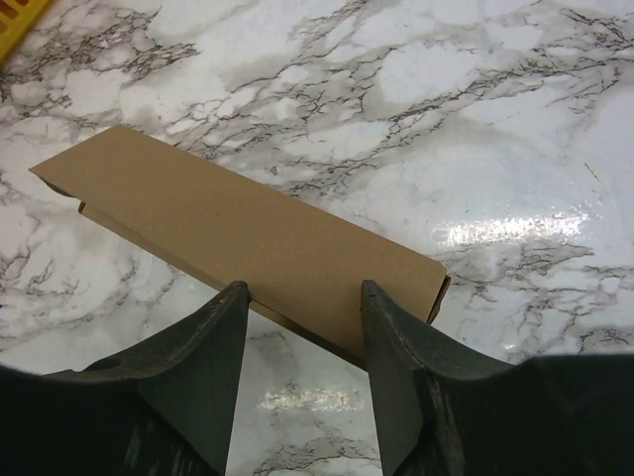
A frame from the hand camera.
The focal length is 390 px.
When you look at this picture and think about how far things are from the camera, which would you say is nearer, point (279, 18) or point (166, 171)?
[1] point (279, 18)
[2] point (166, 171)
Answer:
2
Order point (212, 135) and point (204, 424) by distance to the camera: which is closest?
[1] point (204, 424)
[2] point (212, 135)
Answer:
1
Can you estimate how far point (378, 362) is from point (204, 424)?
[1] 0.048m
[2] 0.028m
[3] 0.082m
Answer:
1
Depth estimate for point (378, 362), please.
[1] 0.205m
[2] 0.109m
Answer:
2
